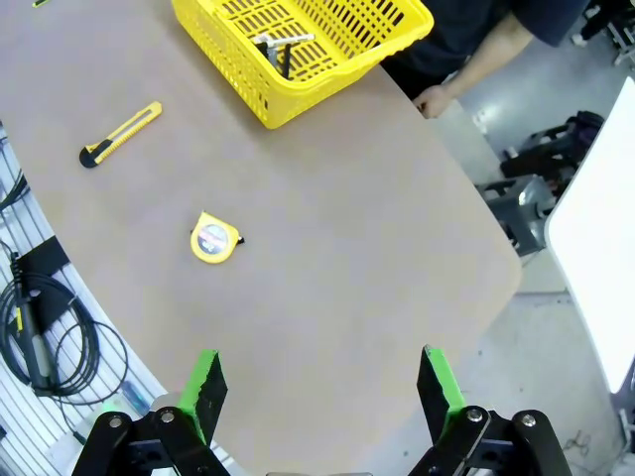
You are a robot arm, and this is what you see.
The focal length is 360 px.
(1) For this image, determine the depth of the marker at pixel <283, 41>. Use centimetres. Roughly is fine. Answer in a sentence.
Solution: The estimated depth of the marker at pixel <283, 41> from the camera is 51 centimetres.
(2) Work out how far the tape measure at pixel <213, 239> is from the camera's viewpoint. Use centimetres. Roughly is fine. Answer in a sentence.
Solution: The tape measure at pixel <213, 239> appears at a camera distance of 46 centimetres.
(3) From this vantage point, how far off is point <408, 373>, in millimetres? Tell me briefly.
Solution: Along the camera's viewing axis, point <408, 373> is 533 millimetres out.
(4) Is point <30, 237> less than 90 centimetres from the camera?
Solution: Yes.
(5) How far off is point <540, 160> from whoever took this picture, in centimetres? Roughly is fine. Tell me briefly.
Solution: The depth of point <540, 160> is 157 centimetres.
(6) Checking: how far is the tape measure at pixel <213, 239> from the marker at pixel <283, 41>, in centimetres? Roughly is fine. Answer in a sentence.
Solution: The tape measure at pixel <213, 239> and the marker at pixel <283, 41> sit about 33 centimetres from each other.
